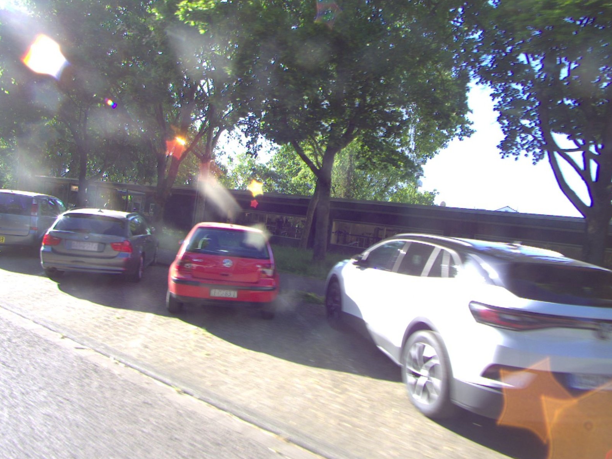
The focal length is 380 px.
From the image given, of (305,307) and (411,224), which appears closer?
(305,307)

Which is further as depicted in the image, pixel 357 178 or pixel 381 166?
pixel 357 178

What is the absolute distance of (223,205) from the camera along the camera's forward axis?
32221 mm

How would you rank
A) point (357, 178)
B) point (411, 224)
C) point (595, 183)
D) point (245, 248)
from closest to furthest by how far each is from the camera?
point (245, 248)
point (595, 183)
point (411, 224)
point (357, 178)

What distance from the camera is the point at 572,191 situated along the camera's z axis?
1046cm

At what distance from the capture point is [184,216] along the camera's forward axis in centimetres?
3424

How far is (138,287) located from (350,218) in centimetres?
2032

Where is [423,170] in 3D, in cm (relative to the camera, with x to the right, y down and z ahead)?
(443, -215, 1449)

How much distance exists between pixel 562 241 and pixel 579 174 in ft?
44.7

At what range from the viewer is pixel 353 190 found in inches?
2021

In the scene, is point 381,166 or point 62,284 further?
point 381,166

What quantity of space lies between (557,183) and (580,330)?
31.0 feet

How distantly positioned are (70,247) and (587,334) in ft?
25.1

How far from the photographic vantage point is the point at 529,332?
2.80m

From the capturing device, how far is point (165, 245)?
16147 mm

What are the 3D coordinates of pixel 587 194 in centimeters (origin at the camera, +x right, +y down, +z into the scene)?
(744, -89, 1019)

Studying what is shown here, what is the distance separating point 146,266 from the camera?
910 cm

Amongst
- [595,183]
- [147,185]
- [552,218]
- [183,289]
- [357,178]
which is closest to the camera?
[183,289]

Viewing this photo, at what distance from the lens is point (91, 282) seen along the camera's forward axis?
301 inches

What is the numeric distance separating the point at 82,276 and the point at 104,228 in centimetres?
122

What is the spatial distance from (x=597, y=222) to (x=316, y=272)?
25.7 feet

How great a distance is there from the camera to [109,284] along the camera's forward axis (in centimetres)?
767

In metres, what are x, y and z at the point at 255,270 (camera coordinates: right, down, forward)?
(-0.75, 0.58, 5.64)
